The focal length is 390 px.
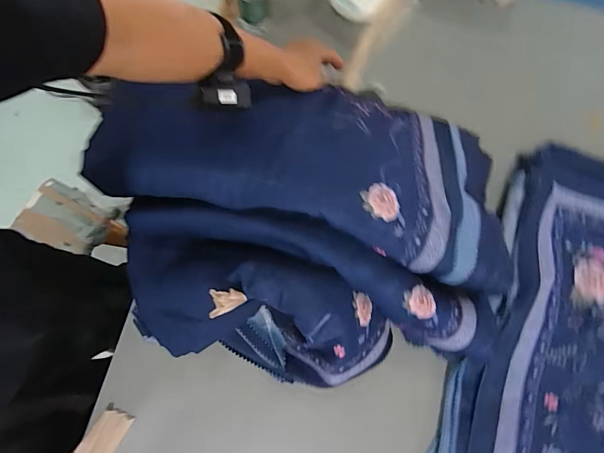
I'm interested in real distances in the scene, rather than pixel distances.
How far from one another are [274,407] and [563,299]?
495 mm

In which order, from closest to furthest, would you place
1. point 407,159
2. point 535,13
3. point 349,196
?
point 349,196 < point 407,159 < point 535,13

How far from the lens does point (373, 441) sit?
0.632 m

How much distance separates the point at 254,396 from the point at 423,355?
0.950 ft

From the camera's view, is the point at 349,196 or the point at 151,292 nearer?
the point at 349,196

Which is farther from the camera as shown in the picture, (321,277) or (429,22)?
(429,22)

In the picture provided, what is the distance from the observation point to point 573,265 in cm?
65.1

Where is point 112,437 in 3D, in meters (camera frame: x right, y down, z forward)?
(-0.290, 0.322, 0.589)

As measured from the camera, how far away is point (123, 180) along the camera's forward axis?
0.528m

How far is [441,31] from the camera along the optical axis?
2.671 ft

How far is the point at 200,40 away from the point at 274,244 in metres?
0.251

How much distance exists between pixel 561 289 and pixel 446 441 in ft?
0.975

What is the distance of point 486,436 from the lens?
0.585 meters

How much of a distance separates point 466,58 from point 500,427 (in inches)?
27.04

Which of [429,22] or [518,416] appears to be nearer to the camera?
[518,416]

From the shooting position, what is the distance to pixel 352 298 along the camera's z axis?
514 mm

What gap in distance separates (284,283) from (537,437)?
44.3cm

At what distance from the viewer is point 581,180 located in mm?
673

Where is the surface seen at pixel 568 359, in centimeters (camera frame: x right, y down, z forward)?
(40.1, 20.1, 60.1)

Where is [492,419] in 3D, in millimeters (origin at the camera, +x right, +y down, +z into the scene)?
(284, 288, 590)

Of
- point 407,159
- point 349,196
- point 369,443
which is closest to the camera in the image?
point 349,196

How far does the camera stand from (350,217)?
47.2 cm

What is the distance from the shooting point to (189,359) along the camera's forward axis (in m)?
0.664
